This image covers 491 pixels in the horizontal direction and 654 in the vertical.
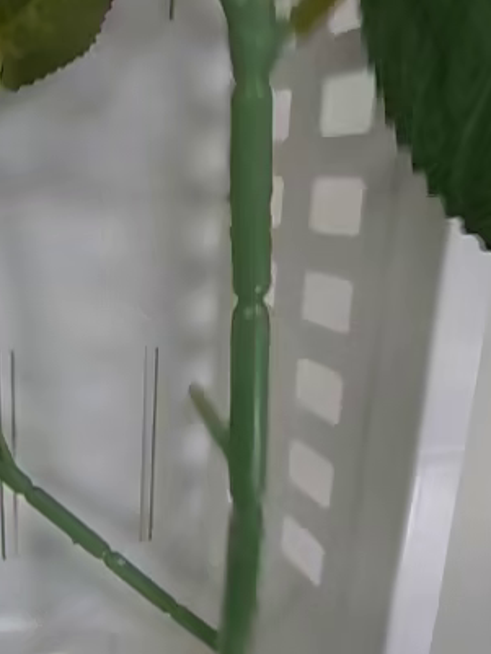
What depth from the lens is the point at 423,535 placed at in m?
0.15

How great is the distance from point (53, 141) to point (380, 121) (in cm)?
10.3

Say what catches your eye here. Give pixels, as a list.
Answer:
- rose stem (245,388)

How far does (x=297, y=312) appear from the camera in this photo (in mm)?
197

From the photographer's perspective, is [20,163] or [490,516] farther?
[490,516]

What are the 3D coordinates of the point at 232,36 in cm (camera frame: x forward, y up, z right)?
(20.8, 9.1, -0.4)

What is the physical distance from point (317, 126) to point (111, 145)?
69 mm

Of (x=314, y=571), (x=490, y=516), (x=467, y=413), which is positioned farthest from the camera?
(x=490, y=516)

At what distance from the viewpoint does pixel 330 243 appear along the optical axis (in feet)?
0.59

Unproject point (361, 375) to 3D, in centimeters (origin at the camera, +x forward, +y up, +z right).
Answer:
(17.2, -1.3, 3.1)

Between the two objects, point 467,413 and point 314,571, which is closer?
point 467,413

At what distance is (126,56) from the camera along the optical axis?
0.21m

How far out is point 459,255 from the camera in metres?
0.14

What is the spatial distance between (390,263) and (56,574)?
0.16 m

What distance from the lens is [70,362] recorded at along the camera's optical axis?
0.713 ft

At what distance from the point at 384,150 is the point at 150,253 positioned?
0.305ft

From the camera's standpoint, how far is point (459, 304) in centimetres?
14.5

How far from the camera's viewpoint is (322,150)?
0.595 feet
